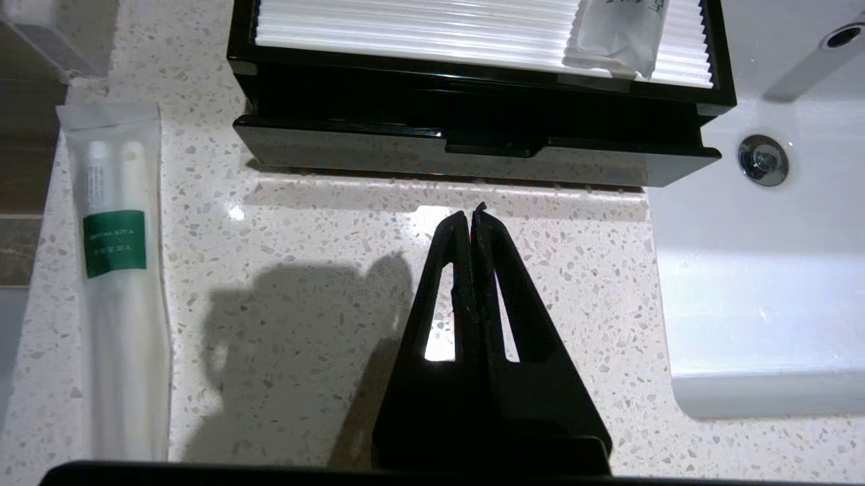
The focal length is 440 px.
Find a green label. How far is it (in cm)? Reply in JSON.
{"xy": [115, 252], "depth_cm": 19.4}
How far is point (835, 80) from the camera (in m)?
0.42
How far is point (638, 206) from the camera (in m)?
0.25
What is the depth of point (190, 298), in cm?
20.6
